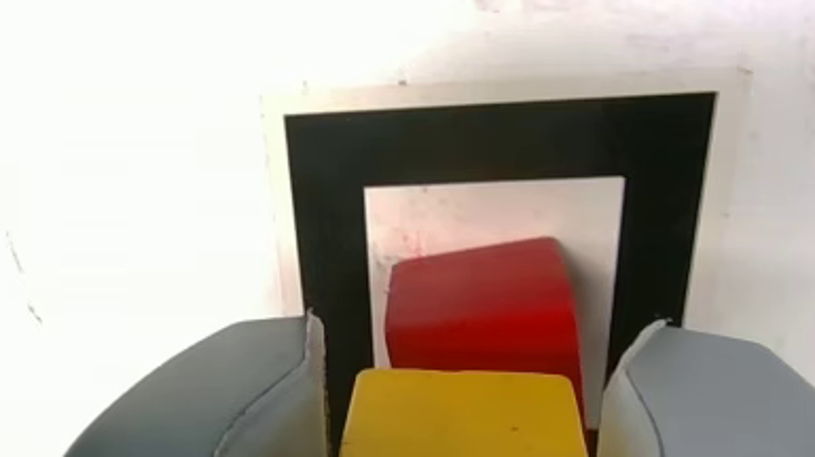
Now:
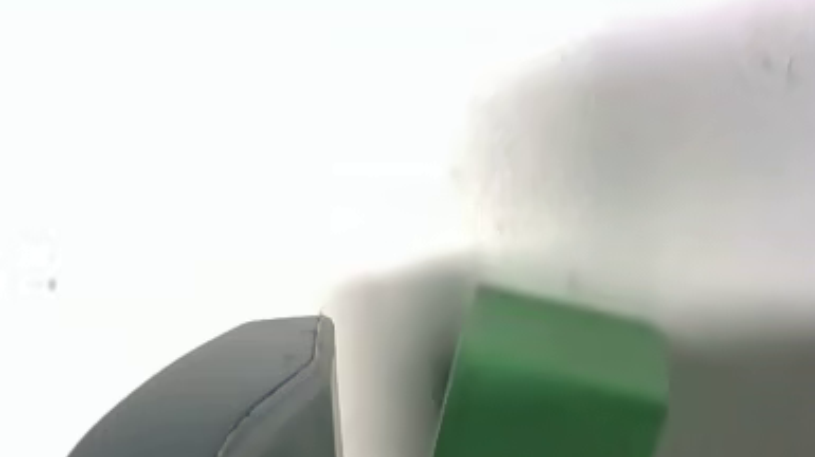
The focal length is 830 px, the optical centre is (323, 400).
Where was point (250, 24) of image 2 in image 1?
out of view
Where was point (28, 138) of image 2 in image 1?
out of view
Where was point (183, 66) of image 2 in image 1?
out of view
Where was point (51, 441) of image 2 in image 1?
out of view
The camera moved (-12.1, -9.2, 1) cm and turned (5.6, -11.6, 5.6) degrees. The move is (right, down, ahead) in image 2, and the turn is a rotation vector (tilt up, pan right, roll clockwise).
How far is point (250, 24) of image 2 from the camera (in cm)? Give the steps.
Same point in image 1: out of view, so can't triangulate
Estimated depth ≈ 17.4 cm
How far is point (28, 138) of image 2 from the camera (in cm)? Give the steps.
Same point in image 1: out of view, so can't triangulate
Estimated depth ≈ 19.9 cm
